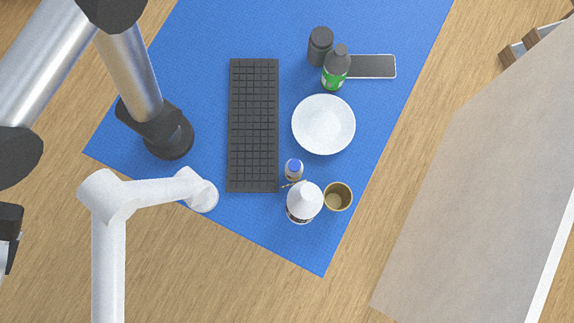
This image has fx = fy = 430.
What's the range from the camera to the phone at (371, 66)? Roughly is fine.
Answer: around 1148 mm
Along the viewing direction, how far away is the cup at (337, 197)? Roughly is fine.
Answer: around 1075 mm
Camera distance of the surface at (5, 247)? Roughly is fine.
Answer: around 735 mm
Where along the depth axis is the surface at (236, 14), counting from the camera? Roughly is fine.
Answer: around 1185 mm
Seen from the camera, which is farther off, the bottle at (303, 202) or the surface at (126, 22)?
Answer: the bottle at (303, 202)
